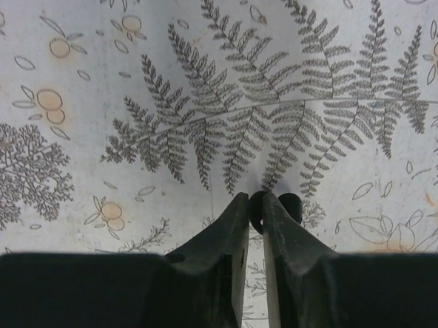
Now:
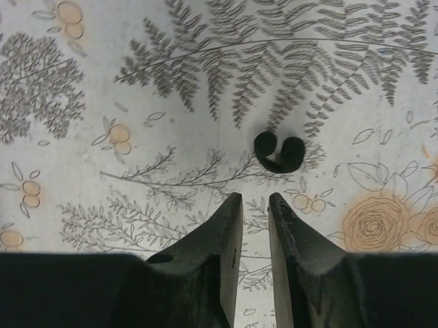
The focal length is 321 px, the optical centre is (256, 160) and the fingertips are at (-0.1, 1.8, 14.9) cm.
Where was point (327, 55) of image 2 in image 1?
[316, 114]
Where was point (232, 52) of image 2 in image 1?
[218, 122]
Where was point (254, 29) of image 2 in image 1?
[237, 97]
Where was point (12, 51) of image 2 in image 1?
out of view
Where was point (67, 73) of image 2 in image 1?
[53, 157]
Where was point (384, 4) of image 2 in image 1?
[370, 59]
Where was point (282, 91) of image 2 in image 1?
[274, 155]
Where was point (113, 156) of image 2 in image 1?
[107, 233]
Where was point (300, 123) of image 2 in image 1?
[296, 184]
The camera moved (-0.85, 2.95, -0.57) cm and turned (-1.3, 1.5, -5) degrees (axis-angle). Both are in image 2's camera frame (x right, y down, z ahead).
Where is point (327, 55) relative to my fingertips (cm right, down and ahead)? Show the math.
Same point in image 1: (316, 114)
Lens distortion: small
Corrected for the turn = (316, 114) rotated by (1.3, -1.5, 5) degrees = (312, 112)
Parallax in y = 112 - 55 = 57 px
Pixels from centre = 112 - 160 = -48 px
Depth = (focal length * move down - pixels from centre * move ahead) / parallax = (321 * 2.95 - (-48) * (-0.57)) / 57 = (946.95 - 27.36) / 57 = 919.59 / 57 = 16.1 cm
Right of the camera = (x - centre x) * depth / focal length = (327 - 256) * 16.1 / 321 = 3.6 cm
Down from the camera = (y - centre y) * depth / focal length = (55 - 160) * 16.1 / 321 = -5.3 cm
Offset = (right, down, depth) - fingertips = (3.6, -5.3, 16.1) - (-0.1, 1.8, 14.9) = (3.7, -7.1, 1.2) cm
Would closing now pinch that exact spot? no
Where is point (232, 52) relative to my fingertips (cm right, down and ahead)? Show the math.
Same point in image 1: (218, 122)
Lens distortion: small
Corrected for the turn = (218, 122) rotated by (1.3, -1.5, 5) degrees = (213, 111)
Parallax in y = 111 - 52 = 59 px
Pixels from centre = 111 - 160 = -49 px
Depth = (focal length * move down - pixels from centre * move ahead) / parallax = (321 * 2.95 - (-49) * (-0.57)) / 59 = (946.95 - 27.93) / 59 = 919.02 / 59 = 15.6 cm
Right of the camera = (x - centre x) * depth / focal length = (232 - 256) * 15.6 / 321 = -1.2 cm
Down from the camera = (y - centre y) * depth / focal length = (52 - 160) * 15.6 / 321 = -5.2 cm
Offset = (right, down, depth) - fingertips = (-1.2, -5.2, 15.6) - (-0.1, 1.8, 14.9) = (-1.1, -7.0, 0.7) cm
Would closing now pinch that exact spot? no
